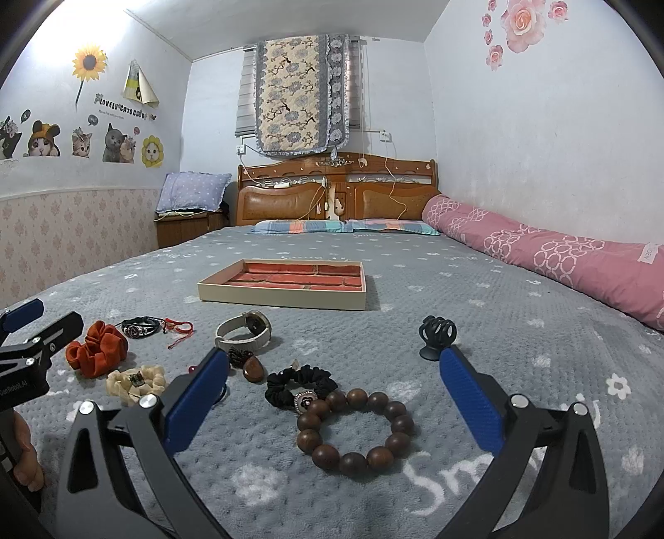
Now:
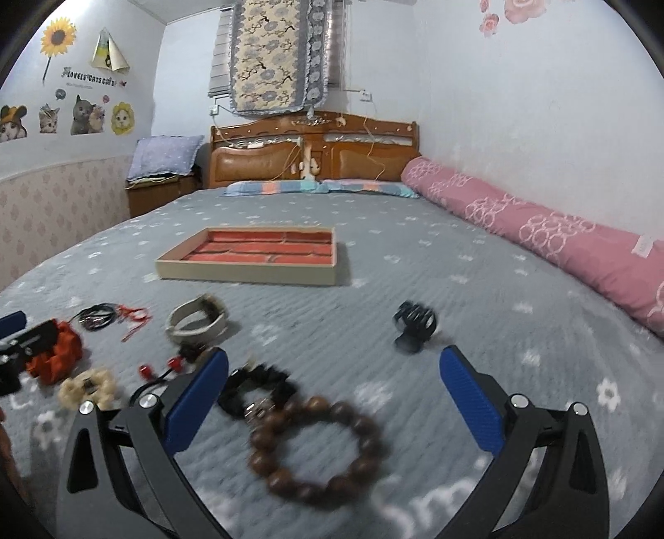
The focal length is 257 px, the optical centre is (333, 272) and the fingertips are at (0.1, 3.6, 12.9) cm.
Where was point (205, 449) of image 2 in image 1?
[254, 432]
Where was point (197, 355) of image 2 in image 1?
[242, 360]
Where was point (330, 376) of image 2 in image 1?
[365, 378]
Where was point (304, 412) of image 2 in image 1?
[344, 402]
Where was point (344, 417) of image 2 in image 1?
[378, 407]
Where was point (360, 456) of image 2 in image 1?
[393, 433]
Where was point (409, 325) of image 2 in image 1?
[431, 336]
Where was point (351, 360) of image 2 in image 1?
[383, 366]
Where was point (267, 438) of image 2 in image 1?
[312, 420]
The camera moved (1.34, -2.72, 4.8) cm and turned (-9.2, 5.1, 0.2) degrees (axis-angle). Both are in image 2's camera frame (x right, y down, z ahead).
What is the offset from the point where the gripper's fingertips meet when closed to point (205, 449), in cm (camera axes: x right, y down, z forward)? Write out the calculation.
In image 1: (254, 432)
Lens distortion: too large to triangulate
Depth ~ 13.7 cm
Right of the camera ~ -9.4 cm
Down from the camera ~ 13.1 cm
From the fingertips = (right, down, depth) - fingertips = (-9.4, 13.1, 13.7) - (0.1, 3.6, 12.9) = (-9.5, 9.5, 0.8) cm
Between the fingers? no
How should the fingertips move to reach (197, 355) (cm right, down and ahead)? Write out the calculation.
In image 1: (242, 360)
Lens distortion: too large to triangulate
Depth ~ 22.8 cm
Right of the camera ~ -14.0 cm
Down from the camera ~ 8.6 cm
From the fingertips = (right, down, depth) - fingertips = (-14.0, 8.6, 22.8) - (0.1, 3.6, 12.9) = (-14.1, 5.0, 9.9) cm
Between the fingers? no
